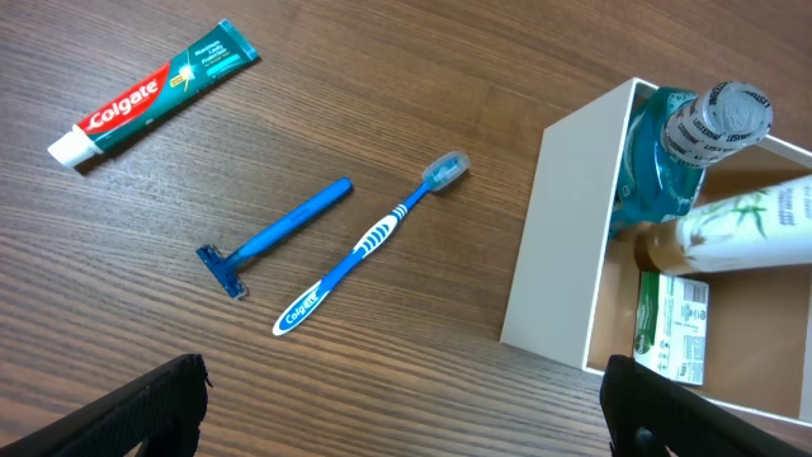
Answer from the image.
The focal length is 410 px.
* **the teal toothpaste tube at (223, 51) vs the teal mouthwash bottle nearest fingers:** the teal mouthwash bottle
* **the blue-and-white toothbrush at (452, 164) sideways distance from gripper:** right 3.4 cm
* **gripper approach distance the blue-and-white toothbrush:** 22.8 cm
